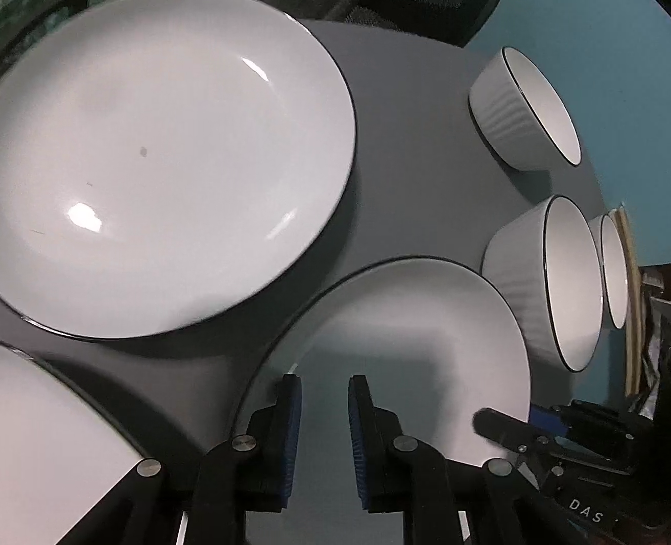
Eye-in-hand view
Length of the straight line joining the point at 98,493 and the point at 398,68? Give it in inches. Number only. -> 12.3
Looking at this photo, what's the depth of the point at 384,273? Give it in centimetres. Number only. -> 13.7
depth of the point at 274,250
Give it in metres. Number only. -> 0.123
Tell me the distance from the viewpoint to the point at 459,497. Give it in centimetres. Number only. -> 5.9
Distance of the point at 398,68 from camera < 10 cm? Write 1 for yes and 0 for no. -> 0
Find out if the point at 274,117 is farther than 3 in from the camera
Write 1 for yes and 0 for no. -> 1
